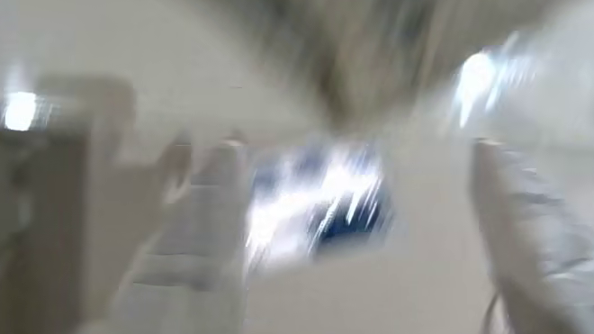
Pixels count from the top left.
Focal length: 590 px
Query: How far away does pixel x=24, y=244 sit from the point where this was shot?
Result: 55.5 centimeters
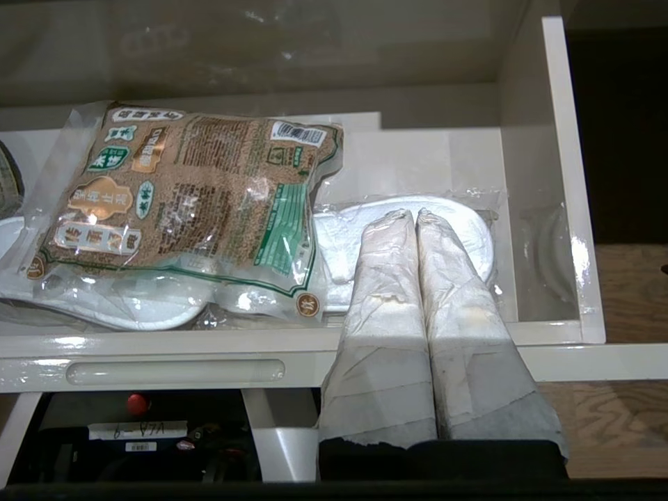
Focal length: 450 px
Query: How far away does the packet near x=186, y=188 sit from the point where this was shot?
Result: 44.8 centimeters
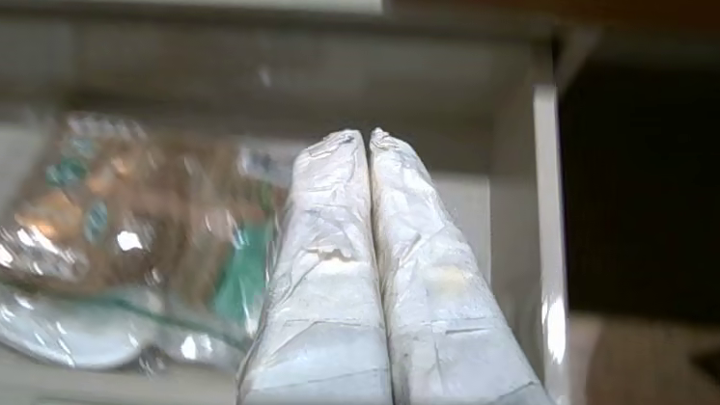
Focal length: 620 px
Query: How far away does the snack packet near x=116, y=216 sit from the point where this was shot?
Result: 52.6 centimeters
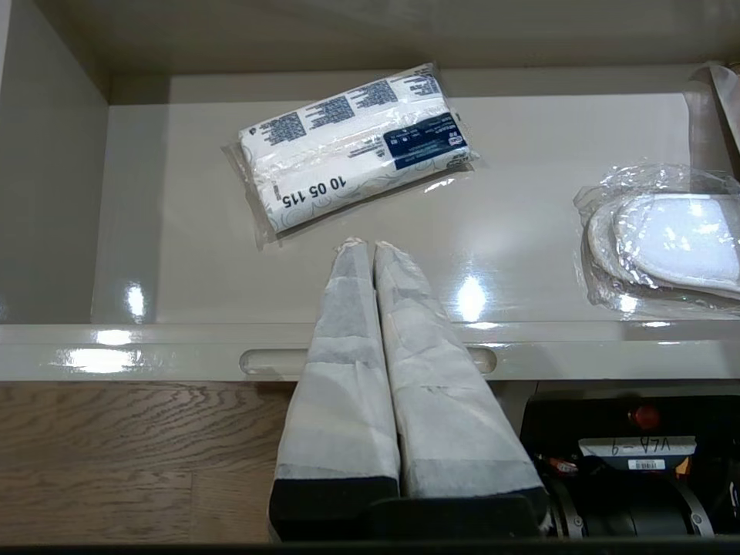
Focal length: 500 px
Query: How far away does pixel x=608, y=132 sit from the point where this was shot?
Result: 49.9 centimeters
